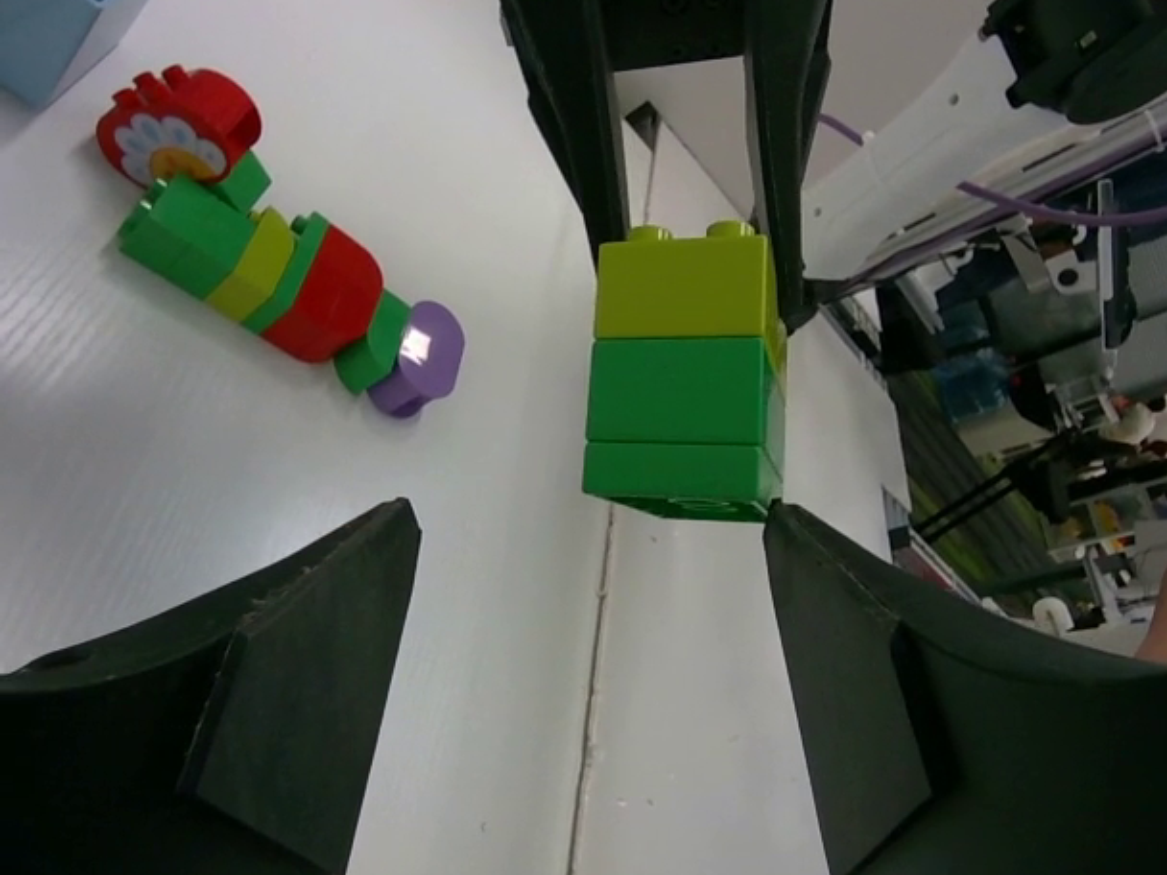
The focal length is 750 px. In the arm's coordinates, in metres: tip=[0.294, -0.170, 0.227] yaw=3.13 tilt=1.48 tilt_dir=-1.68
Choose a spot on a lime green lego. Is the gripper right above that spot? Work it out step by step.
Lime green lego: at (365, 361)
Spot straight below the gripper: (587, 522)
Gap right in the picture ≈ 0.040 m, after correcting for the viewing angle (in raw pixels, the point is left of the landing spot)
Gap up in the picture ≈ 0.172 m
Picture right, in the arm's axes = (cos(yaw), sin(yaw)) = (cos(3.13), sin(3.13)) = (-1.000, 0.012)
Picture up, in the arm's axes = (-sin(yaw), cos(yaw)) = (-0.012, -1.000)
Move = gap right × picture right + gap up × picture up = 0.040 × (-1.000, 0.012) + 0.172 × (-0.012, -1.000) = (-0.042, -0.172) m
New position = tip + move = (0.294, -0.170) + (-0.042, -0.172) = (0.252, -0.342) m
Distance to move = √((-0.042)² + (-0.172)²) = 0.177 m
Lined up (within 0.02 m)? 0.177 ≥ 0.02, so no
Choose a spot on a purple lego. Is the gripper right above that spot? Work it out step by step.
Purple lego: at (432, 342)
Spot straight below the gripper: (587, 522)
Gap right in the picture ≈ 0.072 m, after correcting for the viewing angle (in raw pixels, the point is left of the landing spot)
Gap up in the picture ≈ 0.200 m
Picture right, in the arm's axes = (cos(yaw), sin(yaw)) = (cos(3.13), sin(3.13)) = (-1.000, 0.012)
Picture up, in the arm's axes = (-sin(yaw), cos(yaw)) = (-0.012, -1.000)
Move = gap right × picture right + gap up × picture up = 0.072 × (-1.000, 0.012) + 0.200 × (-0.012, -1.000) = (-0.074, -0.199) m
New position = tip + move = (0.294, -0.170) + (-0.074, -0.199) = (0.220, -0.369) m
Distance to move = √((-0.074)² + (-0.199)²) = 0.212 m
Lined up (within 0.02 m)? 0.212 ≥ 0.02, so no
